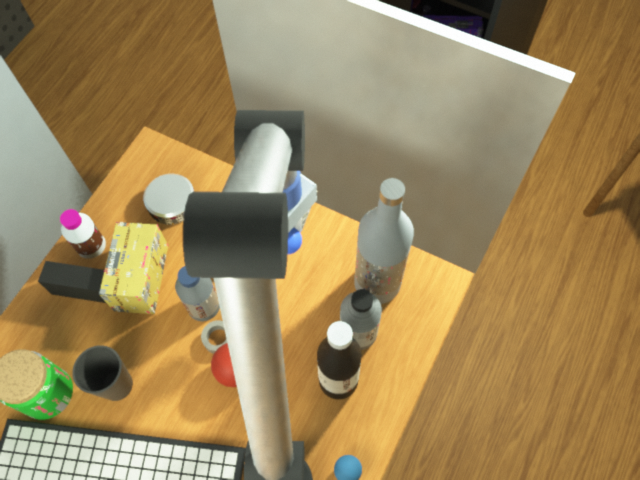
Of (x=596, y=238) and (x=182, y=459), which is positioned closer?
(x=182, y=459)

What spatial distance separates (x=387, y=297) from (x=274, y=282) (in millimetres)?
561

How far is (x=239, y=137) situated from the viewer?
0.64 meters

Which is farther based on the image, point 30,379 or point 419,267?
point 419,267

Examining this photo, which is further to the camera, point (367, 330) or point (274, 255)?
point (367, 330)

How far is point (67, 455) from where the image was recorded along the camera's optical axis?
0.95 meters

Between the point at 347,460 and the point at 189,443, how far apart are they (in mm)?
230

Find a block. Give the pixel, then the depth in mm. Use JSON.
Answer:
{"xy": [72, 281], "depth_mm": 1024}

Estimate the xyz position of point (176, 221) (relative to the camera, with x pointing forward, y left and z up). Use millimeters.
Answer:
(1117, 242, 31)

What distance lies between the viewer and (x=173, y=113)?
218.2 centimetres

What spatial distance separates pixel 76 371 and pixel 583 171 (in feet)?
5.47

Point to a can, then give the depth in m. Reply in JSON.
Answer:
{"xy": [167, 198], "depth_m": 1.110}

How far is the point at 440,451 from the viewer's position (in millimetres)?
1703

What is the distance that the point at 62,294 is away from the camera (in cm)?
106.5

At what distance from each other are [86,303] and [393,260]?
0.51 meters

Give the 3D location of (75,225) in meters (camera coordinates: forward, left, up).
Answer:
(1.021, 0.377, 0.022)

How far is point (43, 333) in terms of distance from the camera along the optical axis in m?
1.05

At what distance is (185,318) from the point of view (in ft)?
3.46

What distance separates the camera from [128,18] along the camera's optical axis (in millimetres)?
2367
